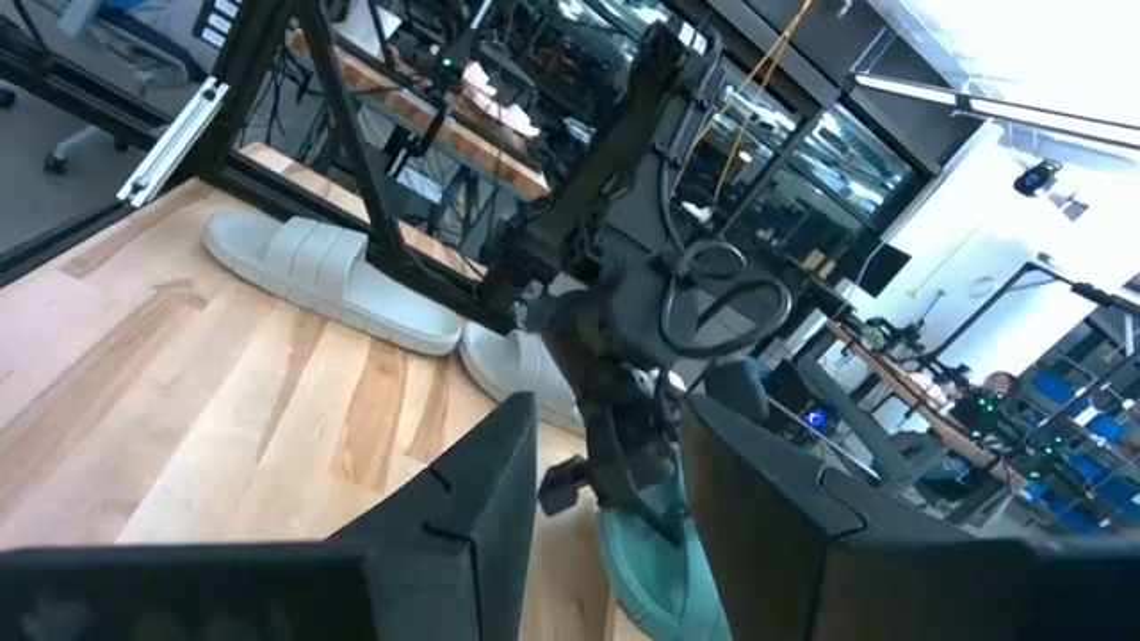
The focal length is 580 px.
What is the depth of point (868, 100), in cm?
469.1
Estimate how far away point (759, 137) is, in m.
4.79
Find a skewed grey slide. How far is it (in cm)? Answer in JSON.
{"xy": [298, 259], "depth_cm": 52.8}
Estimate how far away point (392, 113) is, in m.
1.57
